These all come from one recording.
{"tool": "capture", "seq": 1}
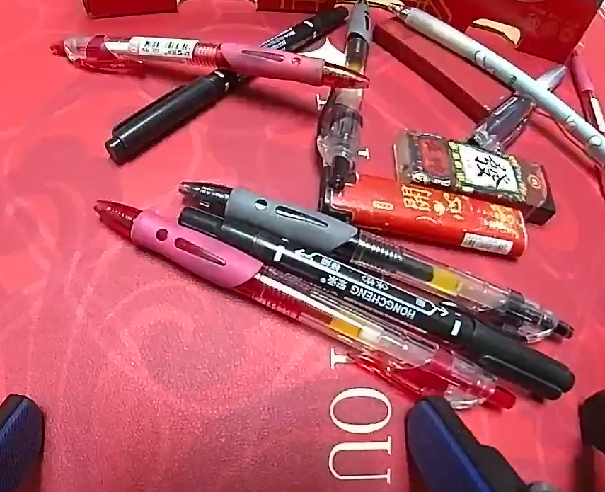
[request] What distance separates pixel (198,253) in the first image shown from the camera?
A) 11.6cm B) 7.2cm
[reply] A
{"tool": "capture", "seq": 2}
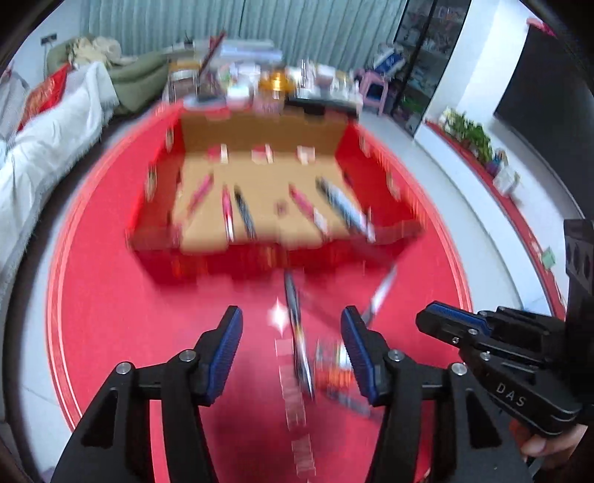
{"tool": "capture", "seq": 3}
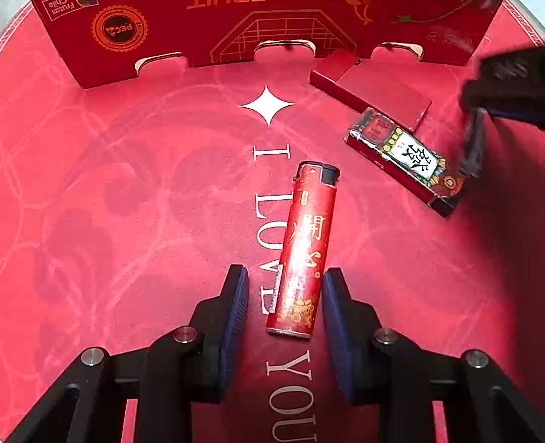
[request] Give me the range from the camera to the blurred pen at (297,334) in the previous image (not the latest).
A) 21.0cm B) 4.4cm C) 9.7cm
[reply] A
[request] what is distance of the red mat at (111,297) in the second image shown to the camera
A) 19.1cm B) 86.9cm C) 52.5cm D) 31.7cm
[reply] A
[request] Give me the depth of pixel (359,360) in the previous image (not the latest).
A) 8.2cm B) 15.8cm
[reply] A
